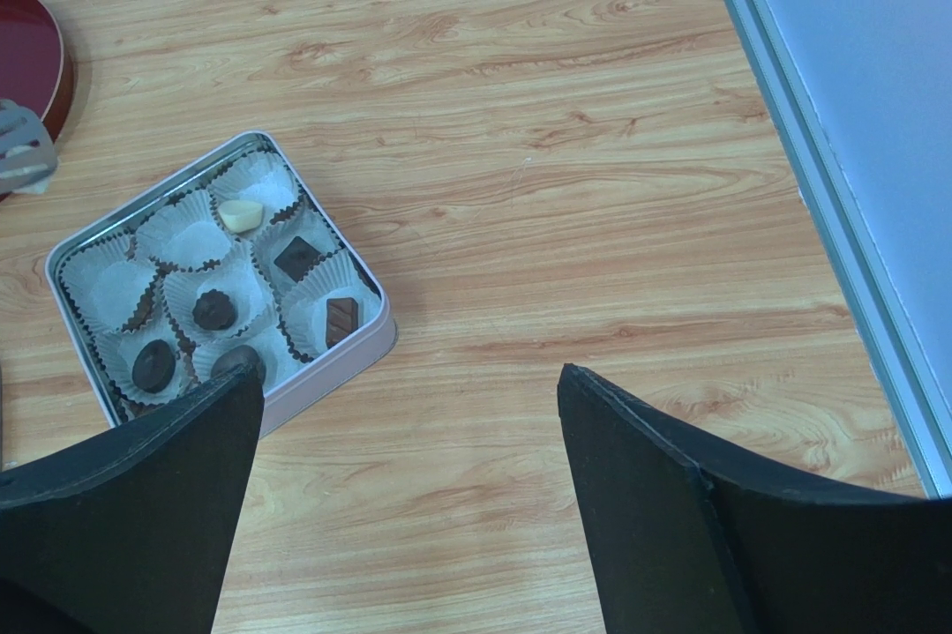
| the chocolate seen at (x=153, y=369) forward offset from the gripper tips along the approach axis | 137 millimetres |
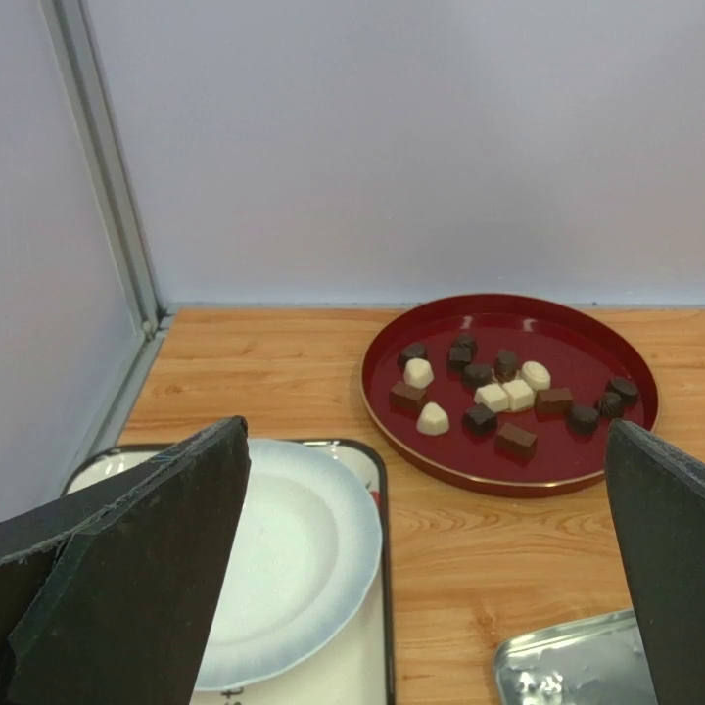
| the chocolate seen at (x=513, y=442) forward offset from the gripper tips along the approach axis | 236 millimetres |
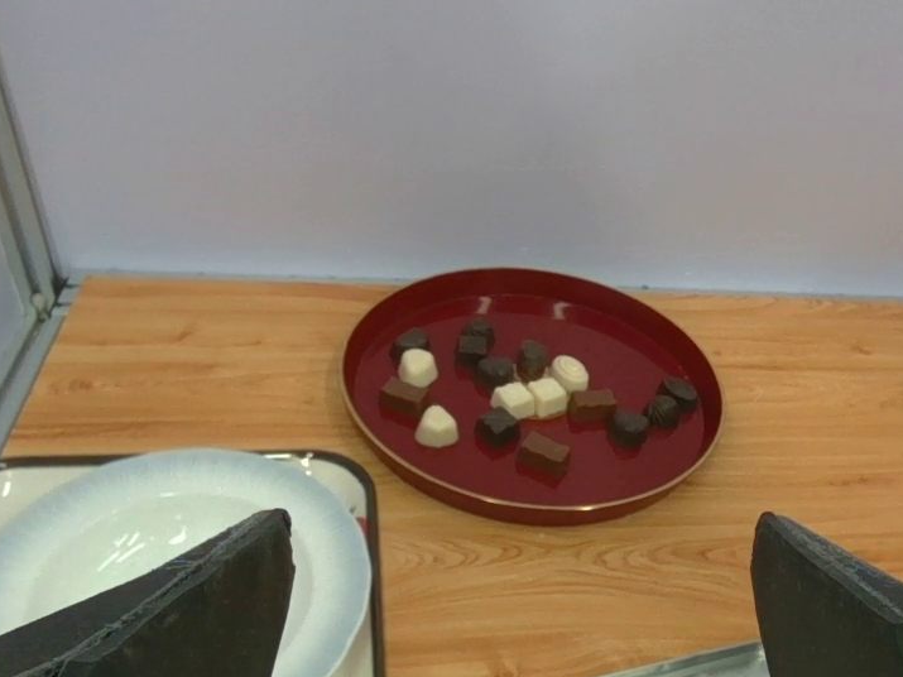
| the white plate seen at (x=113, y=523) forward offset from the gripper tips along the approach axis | 183 millimetres |
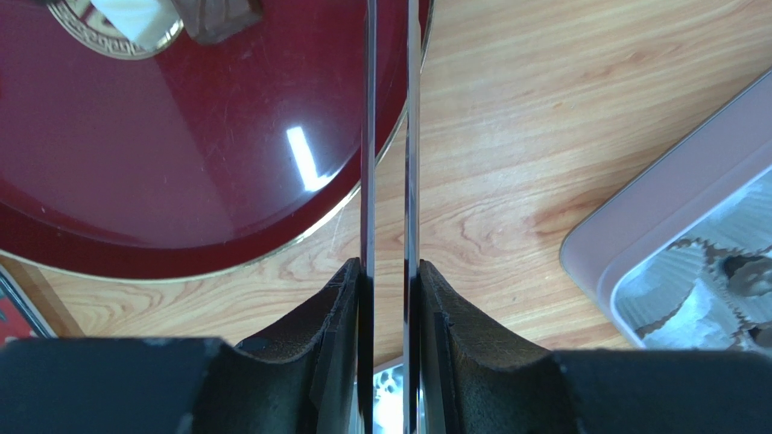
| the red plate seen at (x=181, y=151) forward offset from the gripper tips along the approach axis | 85 millimetres |
